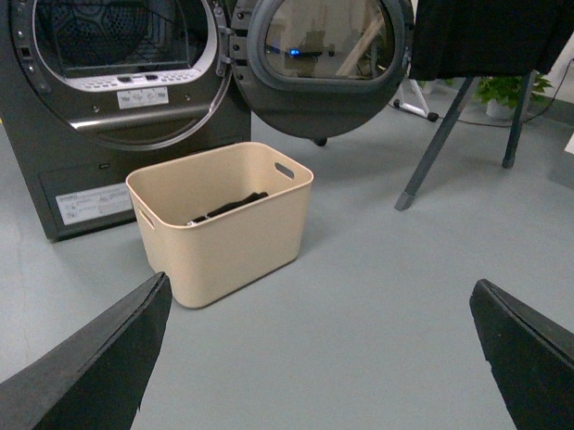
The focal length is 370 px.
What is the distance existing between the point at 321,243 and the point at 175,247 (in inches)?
18.24

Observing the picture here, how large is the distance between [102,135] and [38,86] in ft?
0.534

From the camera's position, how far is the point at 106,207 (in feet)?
3.257

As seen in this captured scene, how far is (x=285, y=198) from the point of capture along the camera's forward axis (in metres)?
0.821

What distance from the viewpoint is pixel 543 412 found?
0.251 feet

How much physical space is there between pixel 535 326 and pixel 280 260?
2.806 feet

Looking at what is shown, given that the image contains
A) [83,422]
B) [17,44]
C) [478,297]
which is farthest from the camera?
[17,44]

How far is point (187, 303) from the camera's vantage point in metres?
0.797

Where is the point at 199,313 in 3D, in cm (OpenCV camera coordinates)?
(-18.9, 21.4, 79.8)

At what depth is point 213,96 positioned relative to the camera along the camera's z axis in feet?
3.285

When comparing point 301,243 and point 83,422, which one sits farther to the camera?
point 301,243

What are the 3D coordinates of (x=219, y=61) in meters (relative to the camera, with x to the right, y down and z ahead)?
(-0.177, -0.400, 0.965)

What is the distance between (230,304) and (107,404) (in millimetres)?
777

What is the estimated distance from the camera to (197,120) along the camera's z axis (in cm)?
100.6

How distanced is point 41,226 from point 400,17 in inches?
46.41

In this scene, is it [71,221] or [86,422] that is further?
[71,221]

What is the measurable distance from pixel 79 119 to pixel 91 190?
184 millimetres

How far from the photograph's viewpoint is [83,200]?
0.955 meters

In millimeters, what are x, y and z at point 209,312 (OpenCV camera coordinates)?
(-170, 213, 802)

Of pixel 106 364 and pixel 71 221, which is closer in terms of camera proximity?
pixel 106 364

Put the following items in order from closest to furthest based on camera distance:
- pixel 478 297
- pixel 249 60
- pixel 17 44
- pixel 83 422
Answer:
pixel 83 422 → pixel 478 297 → pixel 17 44 → pixel 249 60

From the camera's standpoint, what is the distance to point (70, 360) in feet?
0.219

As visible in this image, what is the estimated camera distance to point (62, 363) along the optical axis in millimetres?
66
